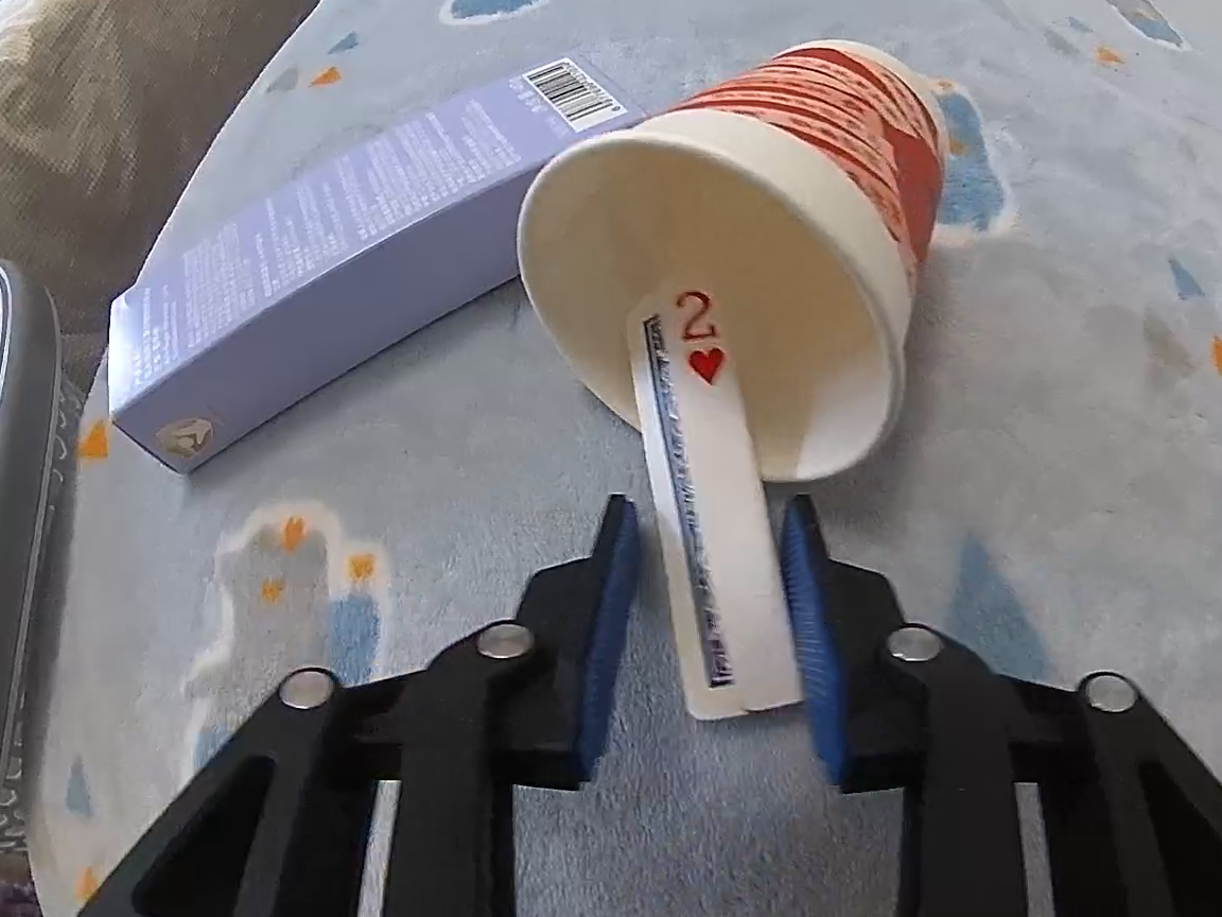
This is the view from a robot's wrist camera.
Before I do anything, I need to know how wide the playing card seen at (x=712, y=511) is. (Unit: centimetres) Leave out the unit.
1.9
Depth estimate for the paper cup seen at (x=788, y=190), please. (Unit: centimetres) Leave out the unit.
8.0
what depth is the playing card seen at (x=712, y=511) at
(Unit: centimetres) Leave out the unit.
11.2
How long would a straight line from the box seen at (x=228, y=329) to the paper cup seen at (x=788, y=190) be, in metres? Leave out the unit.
0.120
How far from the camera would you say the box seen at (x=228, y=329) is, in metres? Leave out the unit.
0.114
